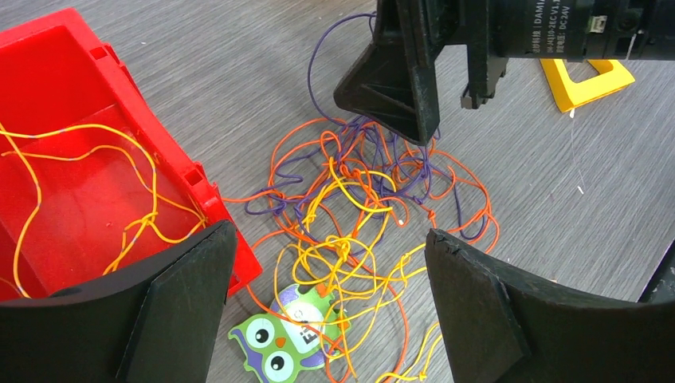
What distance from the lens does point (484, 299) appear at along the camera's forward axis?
91 millimetres

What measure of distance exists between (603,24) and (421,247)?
179 mm

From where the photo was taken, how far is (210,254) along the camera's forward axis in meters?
0.118

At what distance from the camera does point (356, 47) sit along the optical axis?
0.320 m

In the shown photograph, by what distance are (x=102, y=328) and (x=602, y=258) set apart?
370 millimetres

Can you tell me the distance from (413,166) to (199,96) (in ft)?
0.600

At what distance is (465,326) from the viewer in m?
0.103

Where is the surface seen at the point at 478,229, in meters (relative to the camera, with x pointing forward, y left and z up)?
(0.287, -0.118, -0.032)

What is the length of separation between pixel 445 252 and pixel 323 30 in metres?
0.265

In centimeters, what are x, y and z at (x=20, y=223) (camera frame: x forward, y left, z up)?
(21.9, 20.4, -2.1)

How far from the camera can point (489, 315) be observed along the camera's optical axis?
0.087 meters

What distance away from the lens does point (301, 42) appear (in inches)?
12.15

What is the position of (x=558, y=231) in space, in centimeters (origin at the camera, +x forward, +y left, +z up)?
(30.3, -19.6, -3.6)

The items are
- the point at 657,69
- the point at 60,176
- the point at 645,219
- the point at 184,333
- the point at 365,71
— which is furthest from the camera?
the point at 657,69

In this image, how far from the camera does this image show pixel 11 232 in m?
0.217

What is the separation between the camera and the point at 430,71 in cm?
17.3

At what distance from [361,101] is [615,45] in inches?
5.06

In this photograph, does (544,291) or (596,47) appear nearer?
(544,291)

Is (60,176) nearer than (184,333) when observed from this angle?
No

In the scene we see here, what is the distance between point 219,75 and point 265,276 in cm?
16.7

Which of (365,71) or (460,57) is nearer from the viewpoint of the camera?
(365,71)

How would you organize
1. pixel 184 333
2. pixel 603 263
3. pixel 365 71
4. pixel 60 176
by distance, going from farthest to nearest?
pixel 603 263 → pixel 60 176 → pixel 365 71 → pixel 184 333

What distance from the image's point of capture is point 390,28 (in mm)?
160
